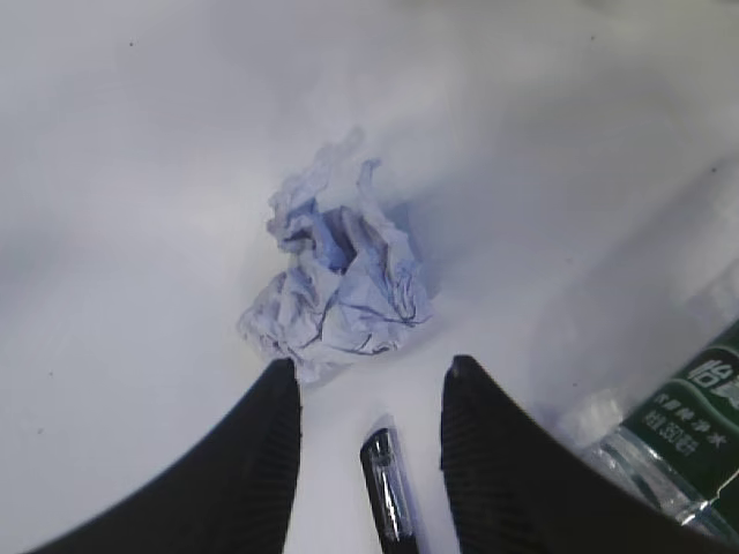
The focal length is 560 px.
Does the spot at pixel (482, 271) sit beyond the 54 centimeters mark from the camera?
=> No.
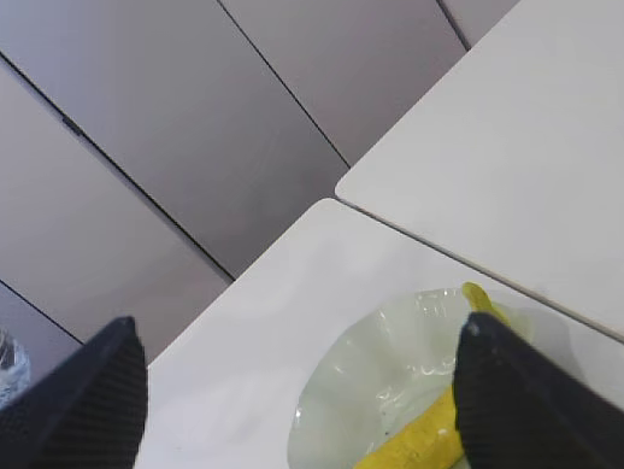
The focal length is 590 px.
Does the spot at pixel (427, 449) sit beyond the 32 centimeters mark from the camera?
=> Yes.
